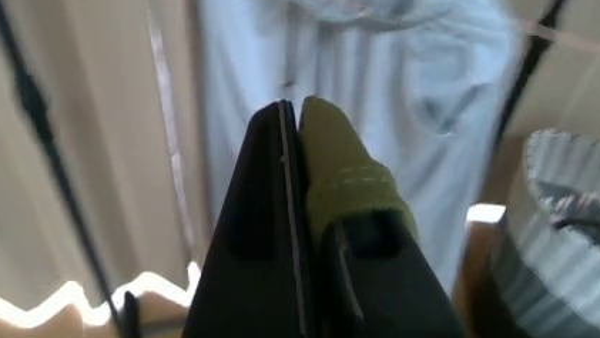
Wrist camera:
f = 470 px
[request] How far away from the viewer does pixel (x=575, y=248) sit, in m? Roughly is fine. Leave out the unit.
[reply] 0.89
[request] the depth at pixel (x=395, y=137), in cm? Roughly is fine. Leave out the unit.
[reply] 56
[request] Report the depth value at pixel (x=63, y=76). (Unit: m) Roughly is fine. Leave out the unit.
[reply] 0.72
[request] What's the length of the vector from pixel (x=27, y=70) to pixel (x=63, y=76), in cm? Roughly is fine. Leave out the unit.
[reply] 26
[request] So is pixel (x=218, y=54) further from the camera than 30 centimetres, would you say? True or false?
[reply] true
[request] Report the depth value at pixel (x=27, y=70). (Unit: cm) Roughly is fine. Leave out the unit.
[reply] 49
